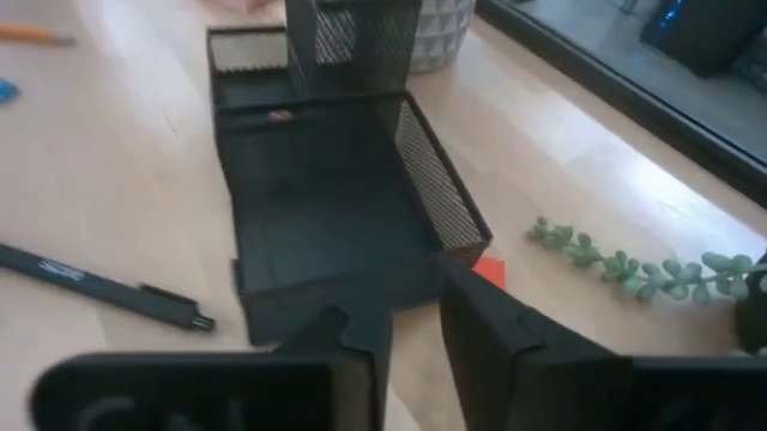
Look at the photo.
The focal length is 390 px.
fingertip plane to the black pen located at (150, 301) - 2 inches.
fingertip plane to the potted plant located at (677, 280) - 3 inches.
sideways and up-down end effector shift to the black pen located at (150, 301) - Left: 5 inches and down: 2 inches.
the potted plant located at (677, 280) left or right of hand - Right.
